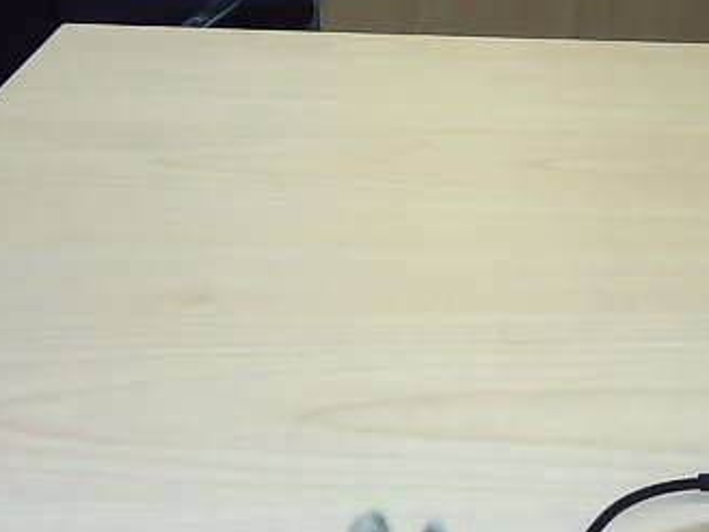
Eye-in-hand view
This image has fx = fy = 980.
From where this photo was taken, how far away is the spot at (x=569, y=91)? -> Approx. 622 mm.
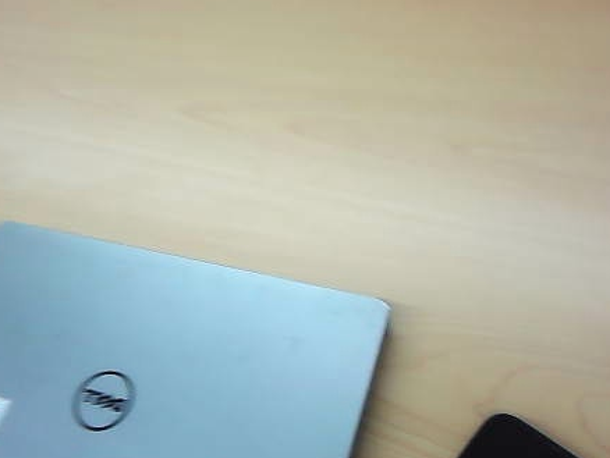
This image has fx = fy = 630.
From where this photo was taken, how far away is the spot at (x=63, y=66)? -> Approx. 642 mm.
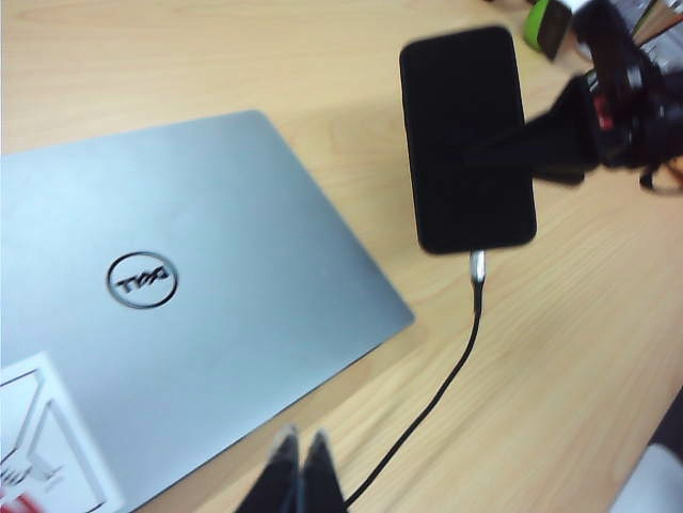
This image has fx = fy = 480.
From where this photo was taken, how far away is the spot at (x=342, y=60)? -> Approx. 555 mm.
